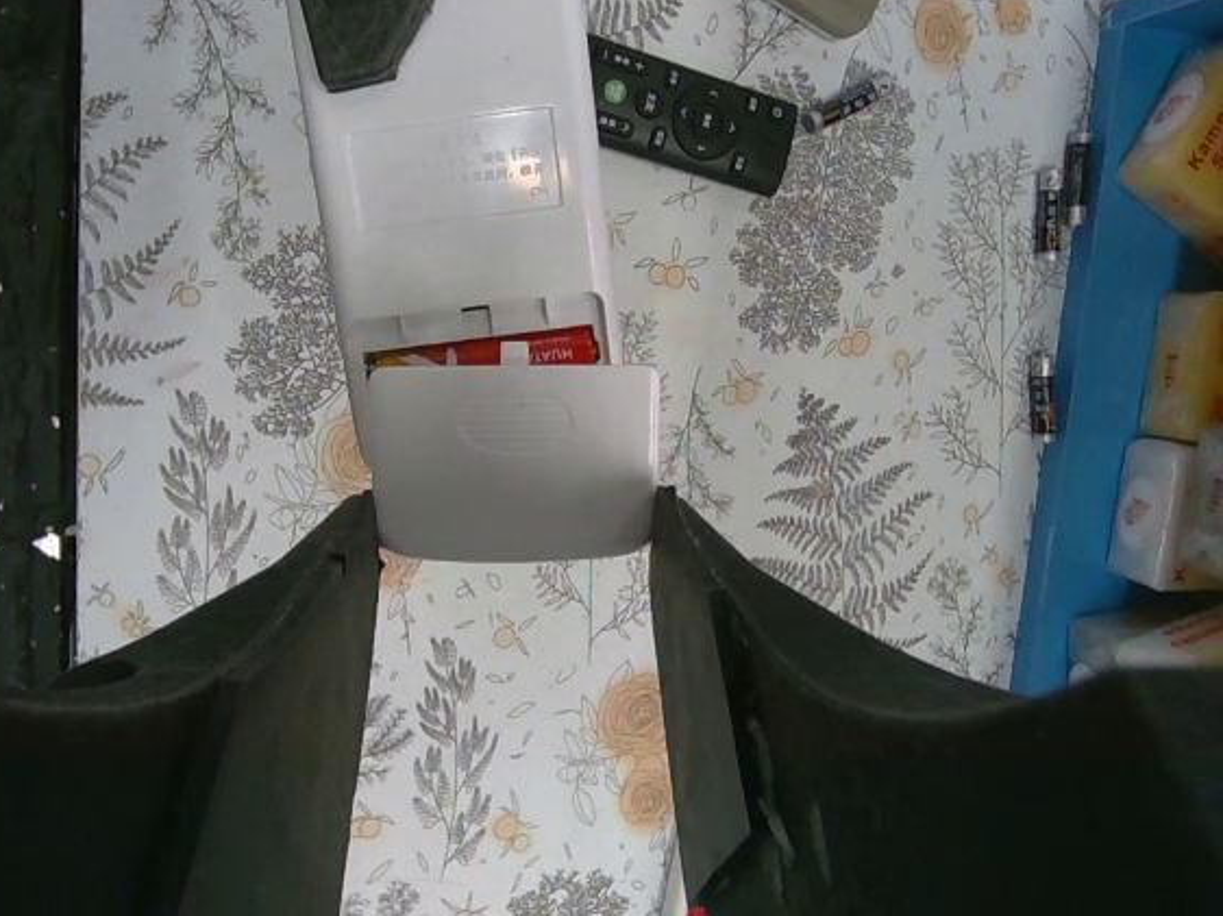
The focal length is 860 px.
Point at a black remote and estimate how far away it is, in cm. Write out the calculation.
Location: (664, 112)
Endpoints: (667, 164), (697, 73)
Span in pixels = sqrt((697 - 667)^2 + (164 - 73)^2) = 96 px
Physical span ≈ 3.7 cm
Depth = focal length * physical span / span in pixels = 860 * 3.7 / 96 = 33.1 cm
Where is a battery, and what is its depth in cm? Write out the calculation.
Location: (566, 344)
Endpoints: (399, 349), (597, 345)
Span in pixels = sqrt((597 - 399)^2 + (349 - 345)^2) = 198 px
Physical span ≈ 3.8 cm
Depth = focal length * physical span / span in pixels = 860 * 3.8 / 198 = 16.5 cm
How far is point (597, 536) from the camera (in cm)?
15.0
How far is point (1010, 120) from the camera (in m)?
0.39
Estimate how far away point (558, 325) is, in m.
0.16
